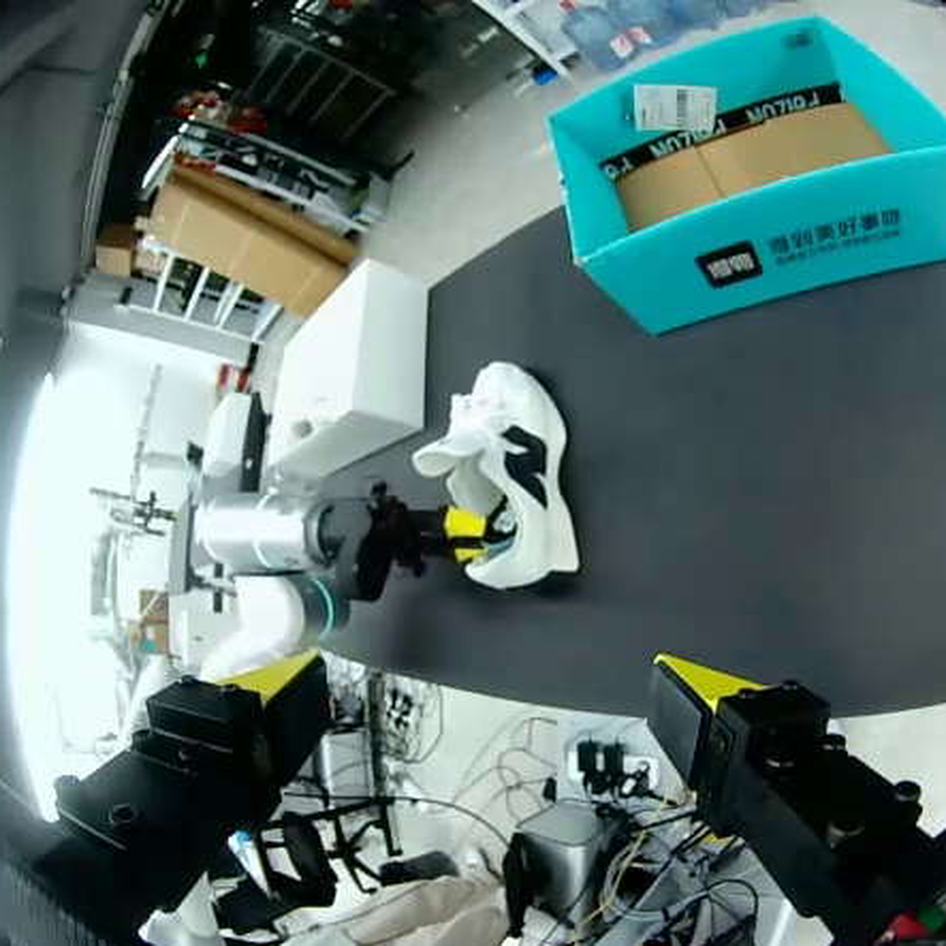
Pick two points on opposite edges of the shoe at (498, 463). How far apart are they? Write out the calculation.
Physical size ≈ 22.5 cm
Endpoints: (465, 395), (551, 570)
Size in pixels = √((551 - 465)² + (570 - 395)²) = 195 px
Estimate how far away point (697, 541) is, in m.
0.41
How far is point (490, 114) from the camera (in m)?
2.34
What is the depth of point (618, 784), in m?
0.98
